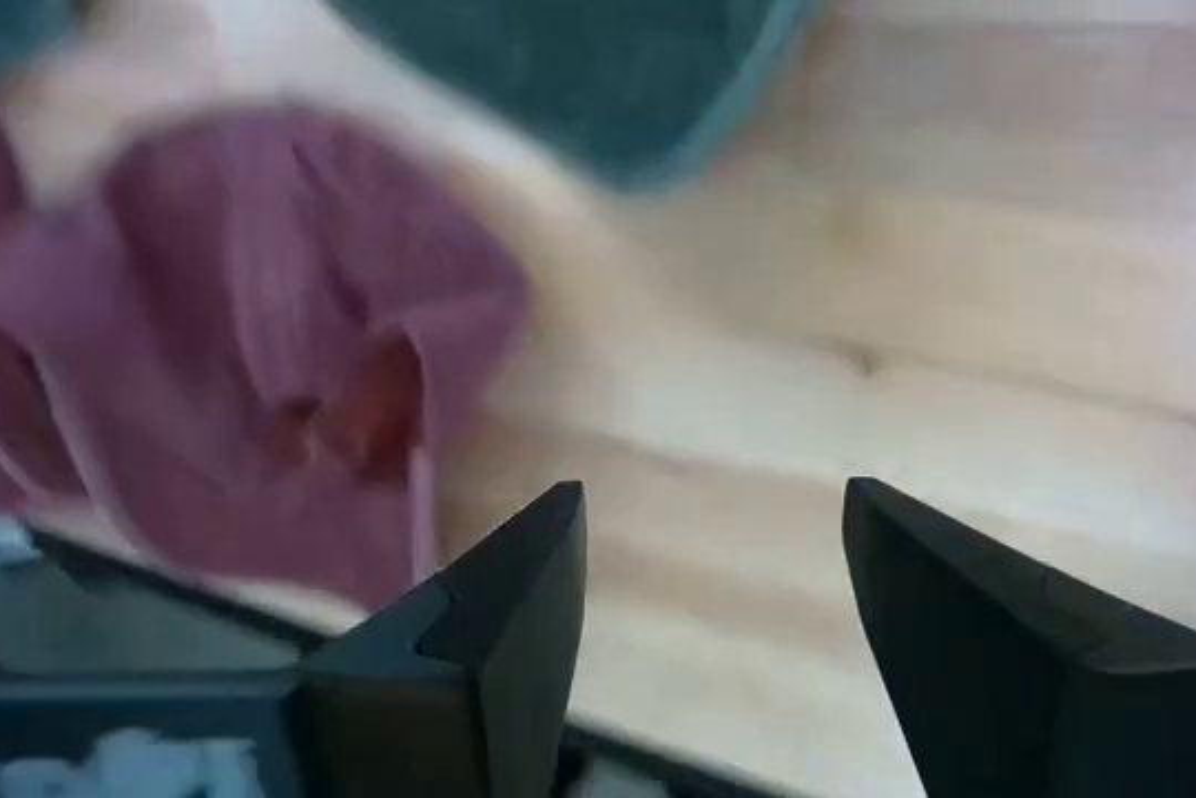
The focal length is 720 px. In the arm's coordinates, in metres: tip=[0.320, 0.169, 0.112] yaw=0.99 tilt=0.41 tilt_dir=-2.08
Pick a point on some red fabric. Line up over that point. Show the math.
Red fabric: pixel (258, 302)
Going straight down, the gripper lands at: (860, 320)
Gap right in the image ≈ -0.204 m
Gap up in the image ≈ -0.007 m (as if seen from straight overhead; perspective puts the point's pixel above the landing spot)
Image right, in the arm's axes = (cos(yaw), sin(yaw)) = (cos(0.99), sin(0.99)) = (0.549, 0.836)
Image up, in the arm's axes = (-sin(yaw), cos(yaw)) = (-0.836, 0.549)
Move = gap right × image right + gap up × image up = -0.204 × (0.549, 0.836) + (-0.007) × (-0.836, 0.549) = (-0.106, -0.174) m
Goal = tip + move = (0.320, 0.169) + (-0.106, -0.174) = (0.214, -0.005) m
Distance to move = √((-0.106)² + (-0.174)²) = 0.204 m
Lined up to begin with (within 0.02 m)? 0.204 ≥ 0.02, so no
